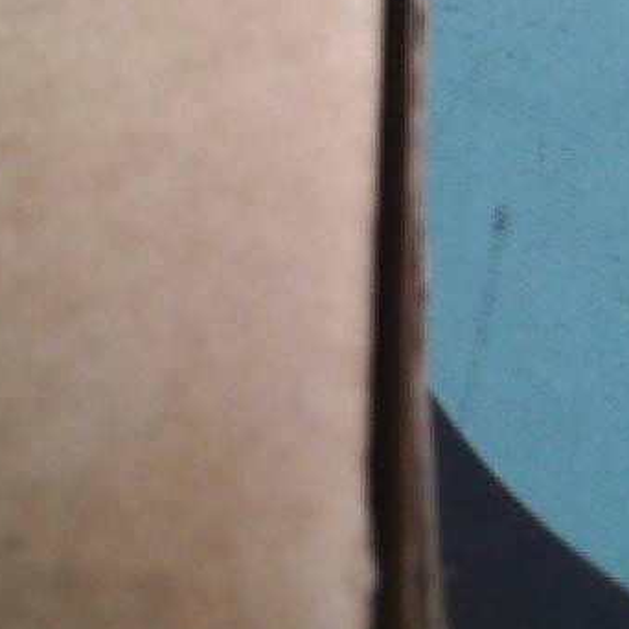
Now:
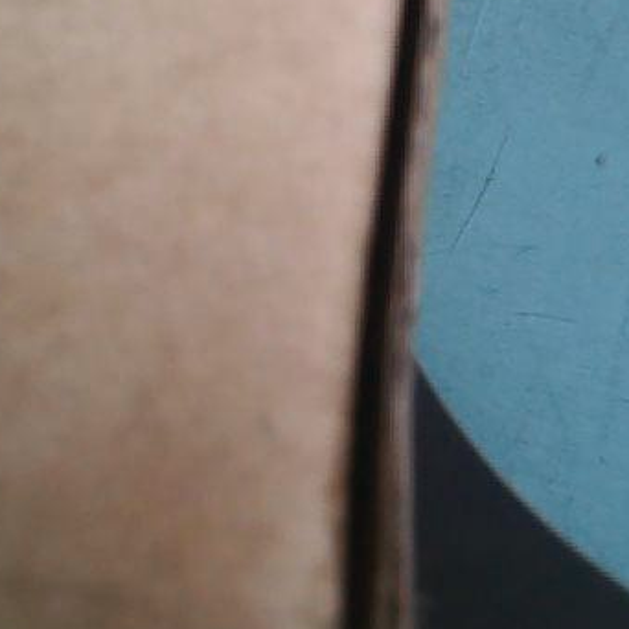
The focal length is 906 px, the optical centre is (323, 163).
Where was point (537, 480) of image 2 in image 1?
out of view
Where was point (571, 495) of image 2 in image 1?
out of view
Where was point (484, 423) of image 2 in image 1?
hidden
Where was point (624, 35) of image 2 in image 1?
[438, 163]
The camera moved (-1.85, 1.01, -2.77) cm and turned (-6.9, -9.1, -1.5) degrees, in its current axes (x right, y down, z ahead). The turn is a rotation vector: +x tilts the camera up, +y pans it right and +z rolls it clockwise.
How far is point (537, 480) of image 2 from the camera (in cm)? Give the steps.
Match in image 1: out of view, so can't triangulate
Estimated depth ≈ 27.9 cm
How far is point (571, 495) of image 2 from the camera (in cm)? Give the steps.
Match in image 1: out of view, so can't triangulate
Estimated depth ≈ 27.8 cm
